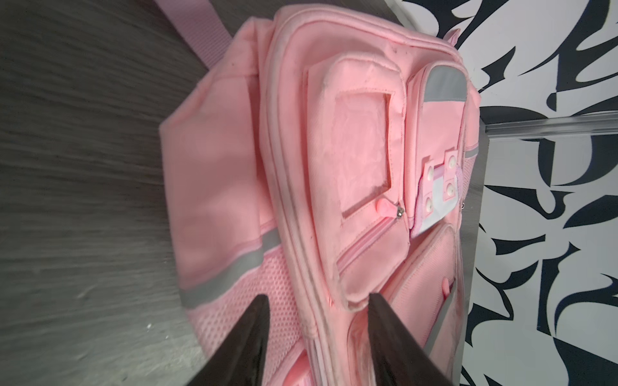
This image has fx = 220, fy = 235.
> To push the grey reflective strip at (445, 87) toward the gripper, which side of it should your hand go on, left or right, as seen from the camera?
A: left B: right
B
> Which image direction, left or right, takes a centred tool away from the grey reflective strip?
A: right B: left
B
